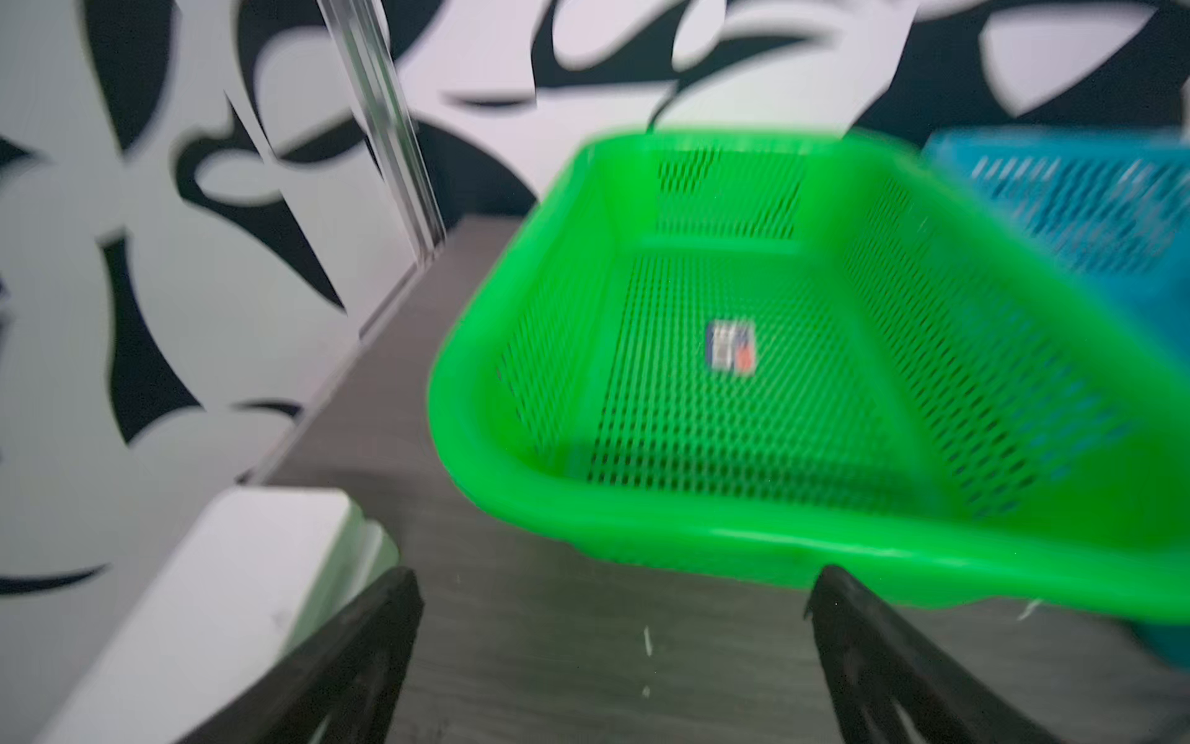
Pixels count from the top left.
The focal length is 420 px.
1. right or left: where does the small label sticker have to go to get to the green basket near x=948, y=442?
right
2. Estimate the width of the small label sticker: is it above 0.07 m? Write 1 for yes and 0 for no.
0
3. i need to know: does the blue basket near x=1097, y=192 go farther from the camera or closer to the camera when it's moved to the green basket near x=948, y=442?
closer
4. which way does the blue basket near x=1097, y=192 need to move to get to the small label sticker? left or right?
left
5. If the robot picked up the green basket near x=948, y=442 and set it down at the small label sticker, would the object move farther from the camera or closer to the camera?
farther
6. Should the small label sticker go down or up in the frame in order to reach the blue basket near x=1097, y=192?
up
